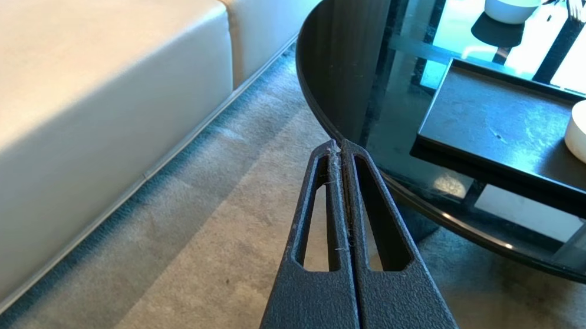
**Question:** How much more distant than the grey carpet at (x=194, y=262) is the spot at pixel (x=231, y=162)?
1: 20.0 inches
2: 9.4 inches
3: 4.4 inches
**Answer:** 2

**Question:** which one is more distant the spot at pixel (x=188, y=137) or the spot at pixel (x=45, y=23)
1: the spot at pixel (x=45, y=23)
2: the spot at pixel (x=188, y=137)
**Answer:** 2

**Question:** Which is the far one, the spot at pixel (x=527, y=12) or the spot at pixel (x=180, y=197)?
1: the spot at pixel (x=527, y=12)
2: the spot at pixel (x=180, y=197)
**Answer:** 2

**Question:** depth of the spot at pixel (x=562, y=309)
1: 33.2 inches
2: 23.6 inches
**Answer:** 1

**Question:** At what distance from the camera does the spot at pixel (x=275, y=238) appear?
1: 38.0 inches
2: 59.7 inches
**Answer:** 1

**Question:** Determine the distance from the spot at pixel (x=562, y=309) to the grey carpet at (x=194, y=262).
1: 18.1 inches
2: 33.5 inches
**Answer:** 2

